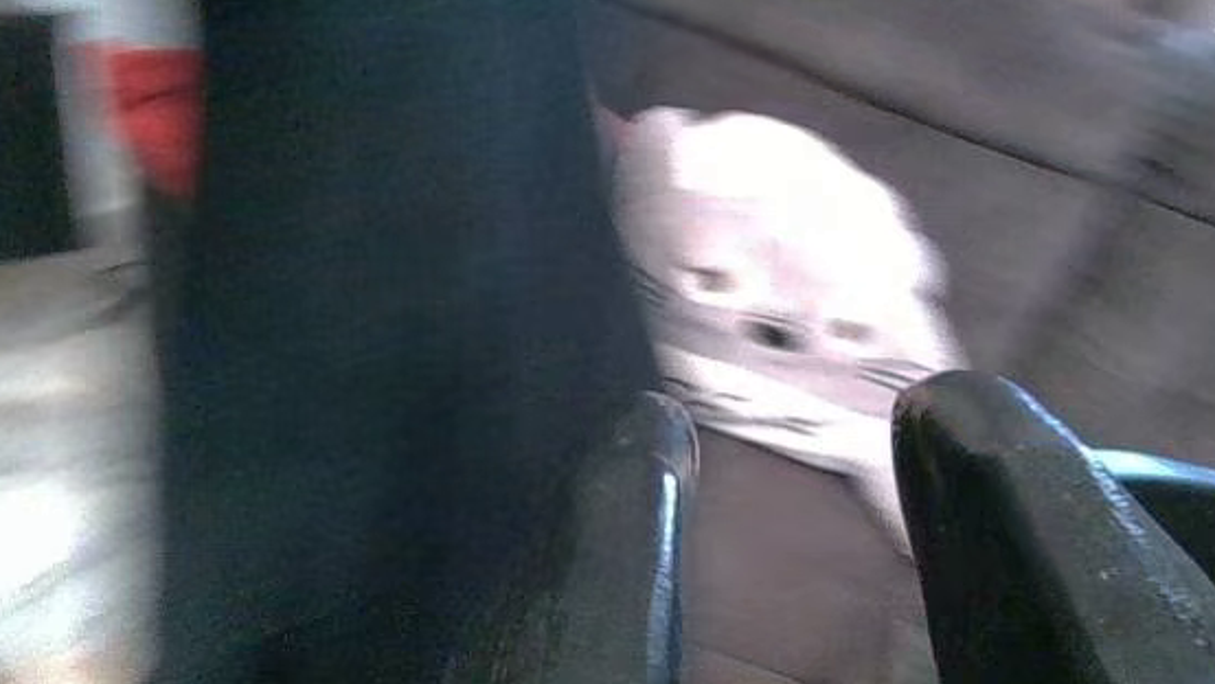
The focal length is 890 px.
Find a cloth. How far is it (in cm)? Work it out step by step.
Location: (790, 275)
Opposite edges: (709, 425), (865, 176)
Apparent size = √((865 − 709)² + (425 − 176)²) = 294 px
Real size ≈ 25.3 cm
Distance = focal length × real size ÷ apparent size = 890 × 25.3 ÷ 294 = 76.6 cm
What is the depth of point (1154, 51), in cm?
90.2
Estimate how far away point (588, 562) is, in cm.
6.4
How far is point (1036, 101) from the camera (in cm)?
92.9
